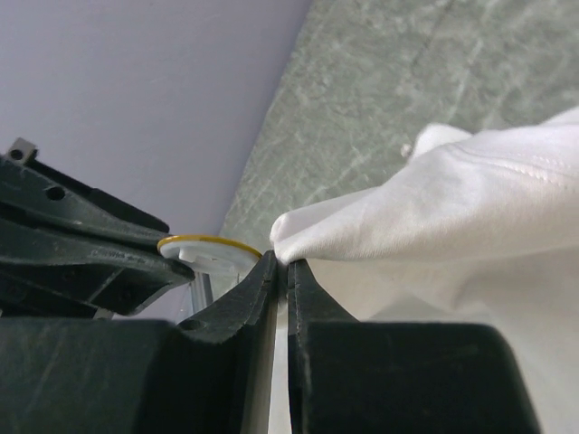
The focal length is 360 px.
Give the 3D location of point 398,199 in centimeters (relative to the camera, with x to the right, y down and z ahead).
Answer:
(4.6, -0.7, 16.2)

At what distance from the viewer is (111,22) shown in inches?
18.68

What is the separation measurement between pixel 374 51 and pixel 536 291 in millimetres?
263

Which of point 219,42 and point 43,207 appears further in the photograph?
point 219,42

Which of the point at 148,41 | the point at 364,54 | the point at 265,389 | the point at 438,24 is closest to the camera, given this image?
the point at 265,389

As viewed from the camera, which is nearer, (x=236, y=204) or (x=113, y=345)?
(x=113, y=345)

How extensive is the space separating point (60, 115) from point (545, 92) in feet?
1.942

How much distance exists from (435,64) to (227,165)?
441 millimetres

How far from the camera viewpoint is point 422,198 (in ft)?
0.532

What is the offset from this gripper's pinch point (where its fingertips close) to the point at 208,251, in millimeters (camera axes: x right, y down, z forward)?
(-31, -3, -1)

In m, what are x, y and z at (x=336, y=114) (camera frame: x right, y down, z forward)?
(0.043, -0.111, 0.390)

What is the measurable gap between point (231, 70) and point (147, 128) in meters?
0.164

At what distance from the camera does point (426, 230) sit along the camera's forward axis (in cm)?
15.3

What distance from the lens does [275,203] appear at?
0.488 m

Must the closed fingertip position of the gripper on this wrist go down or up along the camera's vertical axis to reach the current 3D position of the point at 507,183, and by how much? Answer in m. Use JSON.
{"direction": "up", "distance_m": 0.032}

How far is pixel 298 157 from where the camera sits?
1.485ft

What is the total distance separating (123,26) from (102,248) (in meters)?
0.451

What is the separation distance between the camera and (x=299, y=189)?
0.433 m

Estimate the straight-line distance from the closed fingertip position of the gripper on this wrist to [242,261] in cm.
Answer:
2.0

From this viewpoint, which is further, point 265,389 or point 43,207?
point 43,207

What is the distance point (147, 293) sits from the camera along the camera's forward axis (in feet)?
0.595

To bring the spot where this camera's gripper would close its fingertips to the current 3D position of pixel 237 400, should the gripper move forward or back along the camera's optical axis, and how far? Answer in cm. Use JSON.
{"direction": "back", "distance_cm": 8.6}

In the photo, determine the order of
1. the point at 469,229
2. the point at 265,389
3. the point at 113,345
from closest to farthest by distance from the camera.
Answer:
the point at 113,345 → the point at 265,389 → the point at 469,229

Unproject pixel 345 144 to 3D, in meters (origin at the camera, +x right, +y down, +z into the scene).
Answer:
(0.050, -0.073, 0.365)

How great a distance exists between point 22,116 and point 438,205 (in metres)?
0.594

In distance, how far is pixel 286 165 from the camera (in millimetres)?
479

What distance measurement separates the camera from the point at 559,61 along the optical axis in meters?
0.195
